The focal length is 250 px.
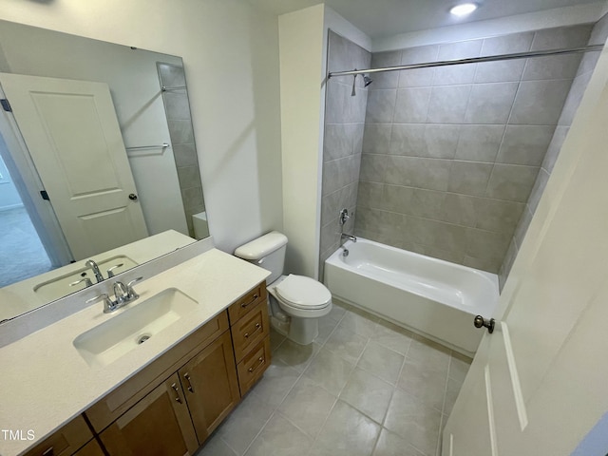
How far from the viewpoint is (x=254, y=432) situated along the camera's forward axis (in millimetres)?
1374

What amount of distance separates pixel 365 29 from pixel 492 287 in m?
2.24

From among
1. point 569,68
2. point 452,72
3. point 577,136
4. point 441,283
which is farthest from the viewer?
point 441,283

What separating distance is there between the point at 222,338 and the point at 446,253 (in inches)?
82.7

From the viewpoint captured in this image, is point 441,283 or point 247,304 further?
point 441,283

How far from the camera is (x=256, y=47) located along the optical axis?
1557 millimetres

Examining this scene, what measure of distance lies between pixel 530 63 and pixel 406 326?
205 centimetres

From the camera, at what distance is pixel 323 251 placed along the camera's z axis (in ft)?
7.36

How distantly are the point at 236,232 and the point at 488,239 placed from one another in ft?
6.80

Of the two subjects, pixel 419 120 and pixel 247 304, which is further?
pixel 419 120

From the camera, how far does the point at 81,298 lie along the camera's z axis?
1091mm

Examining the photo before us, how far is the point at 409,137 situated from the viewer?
2172 millimetres

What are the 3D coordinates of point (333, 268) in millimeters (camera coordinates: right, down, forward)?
(277, 373, 2281)

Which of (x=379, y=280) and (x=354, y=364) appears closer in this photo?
(x=354, y=364)

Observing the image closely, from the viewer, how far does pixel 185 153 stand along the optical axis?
1.36 m

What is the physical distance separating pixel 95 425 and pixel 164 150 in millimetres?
1147

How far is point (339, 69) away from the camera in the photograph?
1.76m

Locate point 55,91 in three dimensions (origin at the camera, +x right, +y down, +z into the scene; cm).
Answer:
(-94, -52, 93)

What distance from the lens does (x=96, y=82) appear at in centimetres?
103

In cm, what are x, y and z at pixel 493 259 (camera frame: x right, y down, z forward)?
(163, 27, 212)

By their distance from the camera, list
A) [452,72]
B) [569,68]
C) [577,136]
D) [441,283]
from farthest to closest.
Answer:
1. [441,283]
2. [452,72]
3. [569,68]
4. [577,136]

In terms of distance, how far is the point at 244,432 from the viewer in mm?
1374

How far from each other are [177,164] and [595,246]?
1.56 metres
